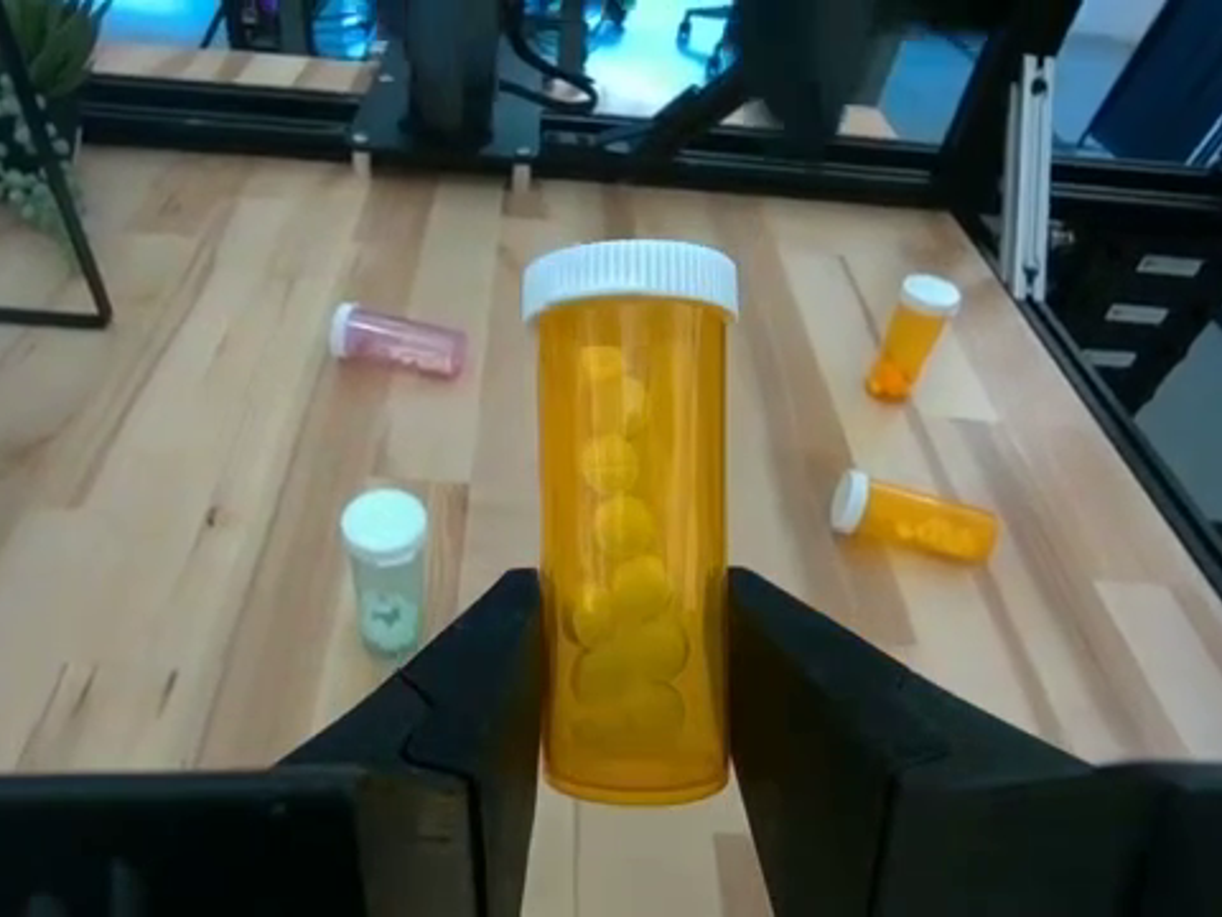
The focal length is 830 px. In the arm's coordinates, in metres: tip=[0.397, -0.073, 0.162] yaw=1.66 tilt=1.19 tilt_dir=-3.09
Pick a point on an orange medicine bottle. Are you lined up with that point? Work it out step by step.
Orange medicine bottle: pixel (632, 485)
Where the gripper would land, going straight down: (624, 610)
Gap right in the picture ≈ -0.003 m
Gap up in the picture ≈ -0.001 m
Picture right, in the arm's axes = (cos(yaw), sin(yaw)) = (cos(1.66), sin(1.66)) = (-0.089, 0.996)
Picture up, in the arm's axes = (-sin(yaw), cos(yaw)) = (-0.996, -0.089)
Move = gap right · picture right + gap up · picture up = -0.003 · (-0.089, 0.996) + (-0.001) · (-0.996, -0.089) = (0.001, -0.003) m
New position = tip + move = (0.397, -0.073) + (0.001, -0.003) = (0.398, -0.076) m
Distance to move = √(0.001² + (-0.003)²) = 0.003 m
Lined up (within 0.02 m)? 0.003 < 0.02, so yes
